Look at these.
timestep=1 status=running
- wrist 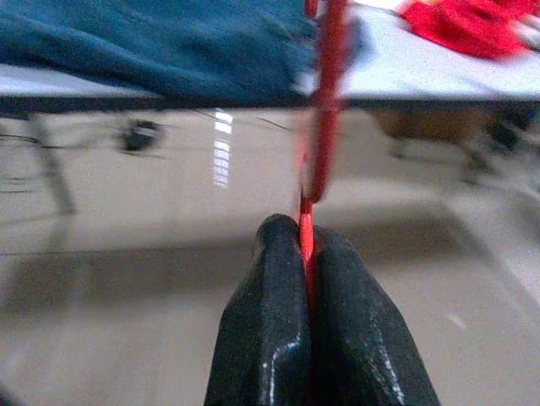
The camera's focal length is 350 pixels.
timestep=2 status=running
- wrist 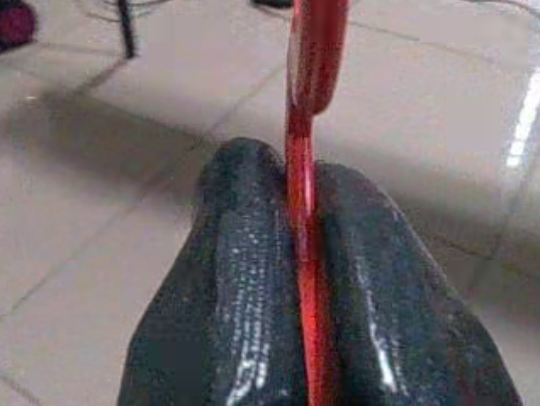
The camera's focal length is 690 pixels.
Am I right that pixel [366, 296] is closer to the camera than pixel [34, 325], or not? yes
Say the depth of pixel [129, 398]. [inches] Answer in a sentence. It's about 2.5 in away.
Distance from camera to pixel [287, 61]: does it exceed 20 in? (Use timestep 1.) no
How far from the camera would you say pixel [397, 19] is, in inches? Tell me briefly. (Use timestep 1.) Roughly 18.2 in from the viewpoint.
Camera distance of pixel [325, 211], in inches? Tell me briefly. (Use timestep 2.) 3.1 in.
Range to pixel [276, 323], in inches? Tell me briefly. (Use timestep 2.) Maybe 2.5 in.
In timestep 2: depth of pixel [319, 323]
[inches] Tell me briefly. 2.7 in or so.
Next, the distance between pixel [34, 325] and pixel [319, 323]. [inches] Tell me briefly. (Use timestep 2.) Somewhere around 39.5 in.
